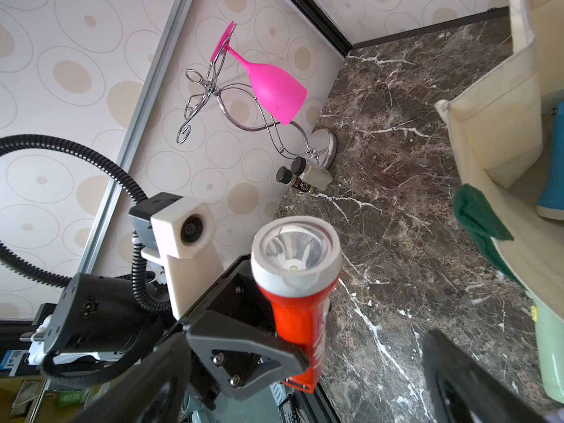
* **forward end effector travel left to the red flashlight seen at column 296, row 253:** 45 millimeters
